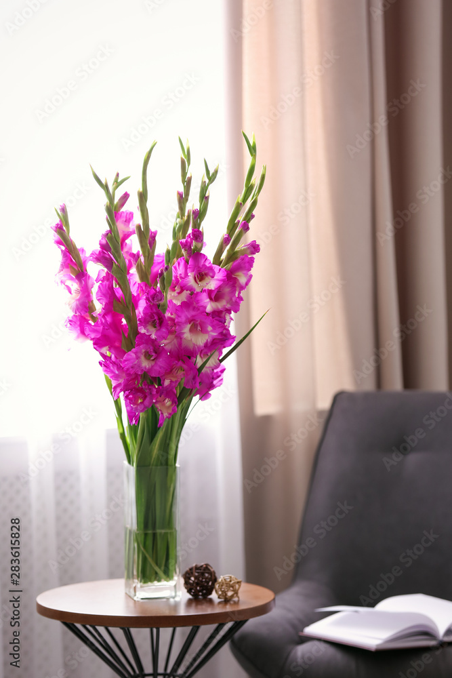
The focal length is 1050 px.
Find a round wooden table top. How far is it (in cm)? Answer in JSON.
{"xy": [148, 611], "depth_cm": 187.0}
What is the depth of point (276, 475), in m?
2.764
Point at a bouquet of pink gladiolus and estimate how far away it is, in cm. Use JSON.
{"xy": [159, 305], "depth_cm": 190.1}
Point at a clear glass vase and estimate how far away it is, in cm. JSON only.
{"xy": [151, 531], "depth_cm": 195.0}
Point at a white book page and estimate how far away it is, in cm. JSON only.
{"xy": [373, 626], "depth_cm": 204.6}
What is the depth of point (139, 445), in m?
1.968
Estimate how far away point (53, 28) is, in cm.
242.2
